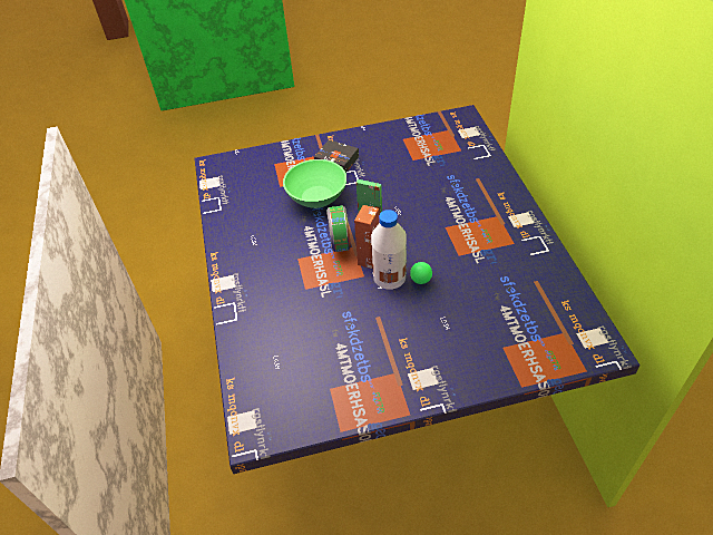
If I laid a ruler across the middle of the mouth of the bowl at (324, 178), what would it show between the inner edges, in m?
0.122 metres
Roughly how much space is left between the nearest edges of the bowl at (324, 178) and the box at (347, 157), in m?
0.035 metres
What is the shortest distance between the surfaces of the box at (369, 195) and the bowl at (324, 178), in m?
0.034 metres
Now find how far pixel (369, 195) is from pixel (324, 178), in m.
0.144 metres
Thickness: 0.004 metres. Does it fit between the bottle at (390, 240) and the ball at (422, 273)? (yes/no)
yes
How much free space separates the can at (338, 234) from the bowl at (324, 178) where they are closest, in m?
0.033 metres
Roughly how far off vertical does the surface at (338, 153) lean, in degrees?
90 degrees
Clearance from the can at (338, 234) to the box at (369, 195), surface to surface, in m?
0.045 metres
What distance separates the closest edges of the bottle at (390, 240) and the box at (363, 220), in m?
0.007 metres
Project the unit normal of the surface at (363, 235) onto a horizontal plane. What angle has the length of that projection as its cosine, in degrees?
0 degrees
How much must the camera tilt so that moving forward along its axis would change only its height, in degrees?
42 degrees
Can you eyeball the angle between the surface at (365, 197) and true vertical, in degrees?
0 degrees
